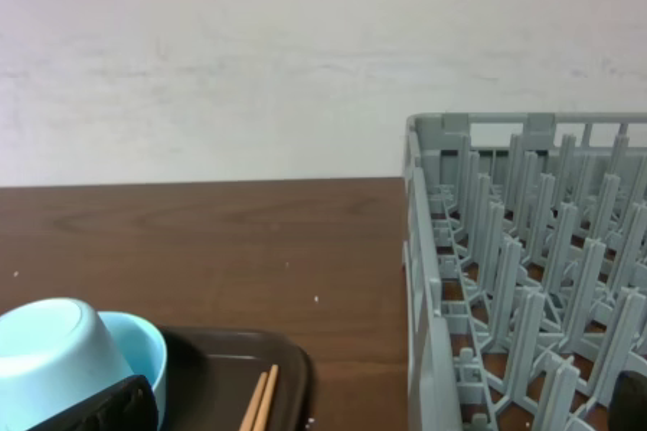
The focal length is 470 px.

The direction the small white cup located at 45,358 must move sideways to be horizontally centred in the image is right.
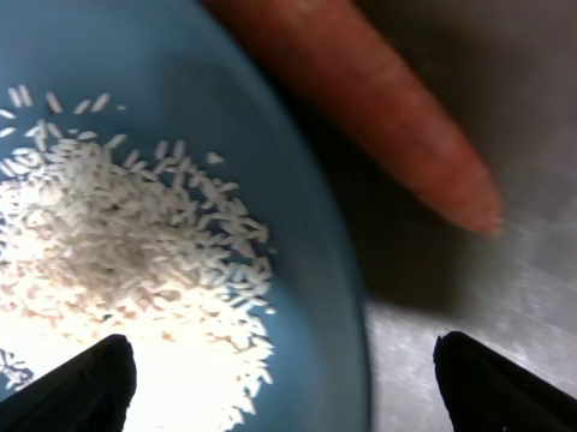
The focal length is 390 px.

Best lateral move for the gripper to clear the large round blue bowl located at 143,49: right.
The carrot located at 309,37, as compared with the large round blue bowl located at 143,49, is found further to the right in the image.
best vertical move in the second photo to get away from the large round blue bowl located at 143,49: down
